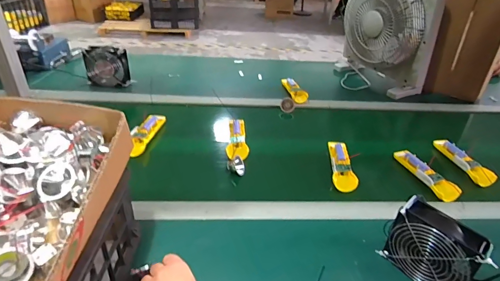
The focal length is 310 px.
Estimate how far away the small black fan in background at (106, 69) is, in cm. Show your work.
Opposite edges: (84, 66), (129, 66)
Physical size ≈ 14.2 cm
Size in pixels = 129 - 84 = 45 px
Depth = focal length * physical size / size in pixels = 310 * 14.2 / 45 = 97.8 cm
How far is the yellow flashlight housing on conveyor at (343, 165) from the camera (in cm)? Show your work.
Opposite edges: (331, 141), (350, 192)
Physical size ≈ 12.9 cm
Size in pixels = sqrt((350 - 331)^2 + (192 - 141)^2) = 54 px
Depth = focal length * physical size / size in pixels = 310 * 12.9 / 54 = 74.1 cm
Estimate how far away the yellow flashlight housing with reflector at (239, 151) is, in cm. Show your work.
Opposite edges: (241, 119), (235, 174)
Physical size ≈ 13.8 cm
Size in pixels = sqrt((241 - 235)^2 + (174 - 119)^2) = 55 px
Depth = focal length * physical size / size in pixels = 310 * 13.8 / 55 = 77.8 cm
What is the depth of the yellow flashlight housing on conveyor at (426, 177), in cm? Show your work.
Opposite edges: (394, 152), (457, 199)
Physical size ≈ 18.3 cm
Size in pixels = sqrt((457 - 394)^2 + (199 - 152)^2) = 79 px
Depth = focal length * physical size / size in pixels = 310 * 18.3 / 79 = 71.8 cm
